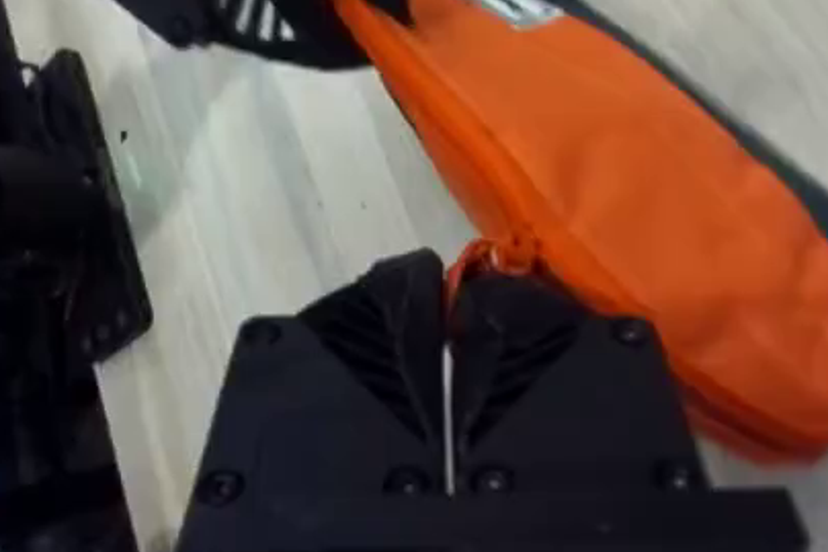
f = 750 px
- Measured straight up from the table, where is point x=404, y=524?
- 212 mm
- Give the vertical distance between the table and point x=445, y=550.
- 212 mm
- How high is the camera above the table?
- 277 mm
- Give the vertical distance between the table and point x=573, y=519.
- 202 mm
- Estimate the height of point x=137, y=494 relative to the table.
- 0 mm
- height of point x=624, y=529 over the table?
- 200 mm
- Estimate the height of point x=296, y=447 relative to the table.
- 208 mm
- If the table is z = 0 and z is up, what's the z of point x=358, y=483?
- 208 mm
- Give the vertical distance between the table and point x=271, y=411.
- 206 mm
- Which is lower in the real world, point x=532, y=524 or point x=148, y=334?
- Point x=148, y=334
